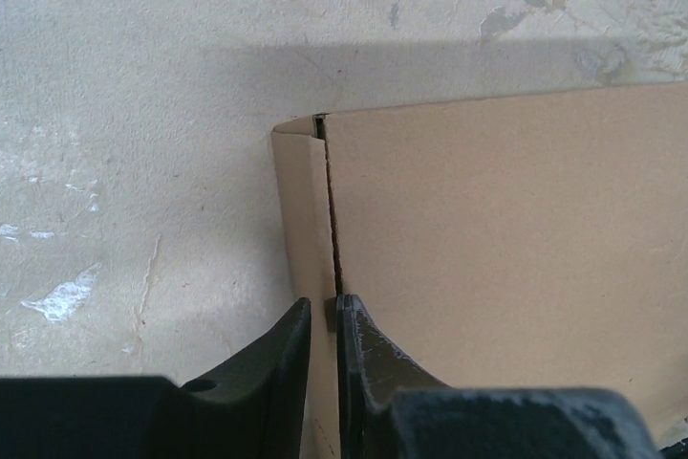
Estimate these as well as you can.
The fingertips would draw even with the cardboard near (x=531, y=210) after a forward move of 4.3cm.
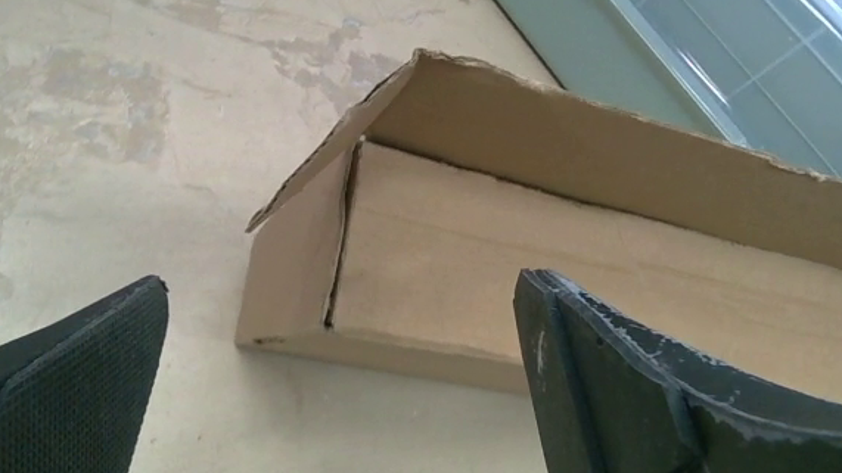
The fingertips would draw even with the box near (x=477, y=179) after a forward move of 6.8cm.
